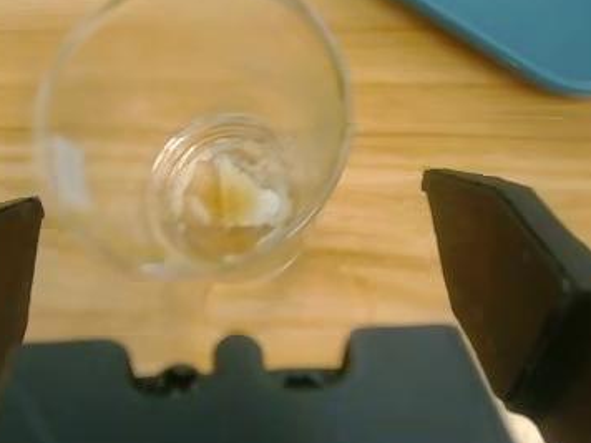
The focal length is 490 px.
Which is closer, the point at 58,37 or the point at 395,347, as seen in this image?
the point at 395,347

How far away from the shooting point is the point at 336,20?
202 mm

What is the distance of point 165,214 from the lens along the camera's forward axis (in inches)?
7.35

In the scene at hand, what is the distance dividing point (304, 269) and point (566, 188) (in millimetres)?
97

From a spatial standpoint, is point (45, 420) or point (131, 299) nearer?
point (45, 420)

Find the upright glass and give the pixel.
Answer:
(195, 128)

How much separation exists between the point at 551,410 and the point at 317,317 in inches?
3.99

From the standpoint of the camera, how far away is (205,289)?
18.4 cm

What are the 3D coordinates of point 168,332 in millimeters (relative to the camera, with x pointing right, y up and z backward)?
(-48, -42, -181)

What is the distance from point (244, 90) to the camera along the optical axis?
0.196m

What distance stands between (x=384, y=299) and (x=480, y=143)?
0.067 metres

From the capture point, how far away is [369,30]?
0.658ft

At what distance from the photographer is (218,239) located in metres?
0.185

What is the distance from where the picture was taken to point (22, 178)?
0.629ft

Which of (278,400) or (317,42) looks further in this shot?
(317,42)

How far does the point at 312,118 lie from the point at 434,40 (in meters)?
0.055

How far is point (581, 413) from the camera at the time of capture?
0.080 metres

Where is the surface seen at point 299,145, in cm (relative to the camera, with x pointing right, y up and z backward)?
(0.1, 2.9, -19.2)
